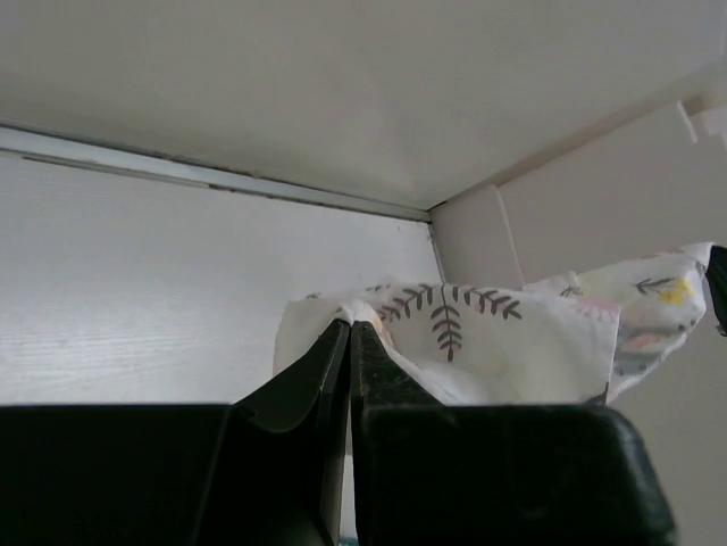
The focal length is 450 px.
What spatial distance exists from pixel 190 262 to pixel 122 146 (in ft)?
0.476

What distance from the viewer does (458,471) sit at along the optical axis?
3.1cm

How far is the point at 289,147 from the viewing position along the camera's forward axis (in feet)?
1.905

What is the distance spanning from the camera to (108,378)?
1.317 ft

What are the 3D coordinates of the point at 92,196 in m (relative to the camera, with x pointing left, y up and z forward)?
(0.273, 0.083, 0.438)

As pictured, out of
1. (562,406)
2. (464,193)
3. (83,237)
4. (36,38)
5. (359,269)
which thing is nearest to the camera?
(562,406)

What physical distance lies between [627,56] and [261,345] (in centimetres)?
59.5

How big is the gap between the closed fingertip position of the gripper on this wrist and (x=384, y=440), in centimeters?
11.8

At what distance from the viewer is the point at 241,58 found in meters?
0.403

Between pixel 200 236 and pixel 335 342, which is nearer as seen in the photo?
pixel 335 342

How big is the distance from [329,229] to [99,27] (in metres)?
0.413

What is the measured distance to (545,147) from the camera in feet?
2.675

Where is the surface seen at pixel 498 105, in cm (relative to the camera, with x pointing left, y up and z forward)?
(-18.1, 23.9, 60.9)

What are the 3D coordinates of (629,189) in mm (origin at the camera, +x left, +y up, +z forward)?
(-461, 157, 771)

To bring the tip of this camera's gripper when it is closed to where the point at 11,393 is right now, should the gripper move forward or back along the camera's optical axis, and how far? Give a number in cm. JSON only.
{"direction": "forward", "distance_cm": 19.8}

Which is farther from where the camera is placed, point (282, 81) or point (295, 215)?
point (295, 215)

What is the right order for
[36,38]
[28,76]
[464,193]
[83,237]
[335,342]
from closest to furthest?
[335,342] < [36,38] < [28,76] < [83,237] < [464,193]

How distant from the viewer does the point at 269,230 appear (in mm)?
605

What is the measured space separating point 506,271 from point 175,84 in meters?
0.704

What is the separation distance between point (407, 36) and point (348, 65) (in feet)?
0.210

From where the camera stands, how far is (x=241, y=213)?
577 millimetres

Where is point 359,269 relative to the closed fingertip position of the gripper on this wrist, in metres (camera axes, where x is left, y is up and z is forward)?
(0.006, 0.033, 0.582)

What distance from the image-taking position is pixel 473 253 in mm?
959

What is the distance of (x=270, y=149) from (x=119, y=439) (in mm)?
579

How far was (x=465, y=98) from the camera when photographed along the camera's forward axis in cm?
56.9

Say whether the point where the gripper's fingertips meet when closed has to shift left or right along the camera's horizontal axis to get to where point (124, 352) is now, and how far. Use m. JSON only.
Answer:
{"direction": "left", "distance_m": 0.224}

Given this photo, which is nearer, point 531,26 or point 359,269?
point 531,26
